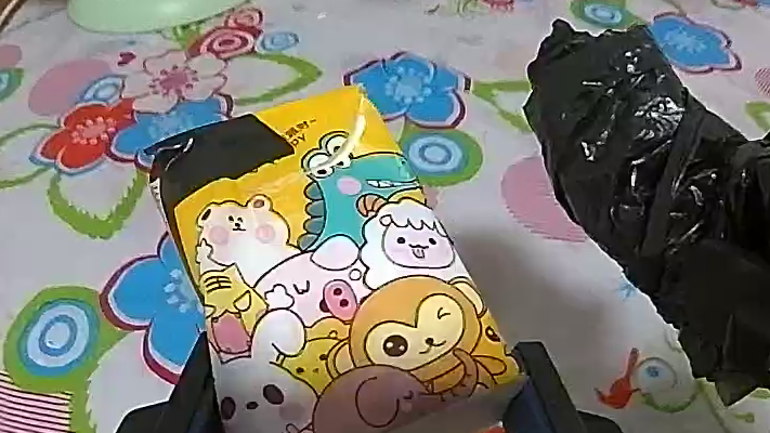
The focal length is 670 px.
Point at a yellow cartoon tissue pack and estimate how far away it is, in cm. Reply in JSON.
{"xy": [337, 277], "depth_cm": 11.1}
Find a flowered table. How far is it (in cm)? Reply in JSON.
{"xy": [34, 289], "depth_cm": 27.5}
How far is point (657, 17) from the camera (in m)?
0.473
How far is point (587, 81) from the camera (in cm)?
14.9
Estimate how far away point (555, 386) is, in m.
0.101
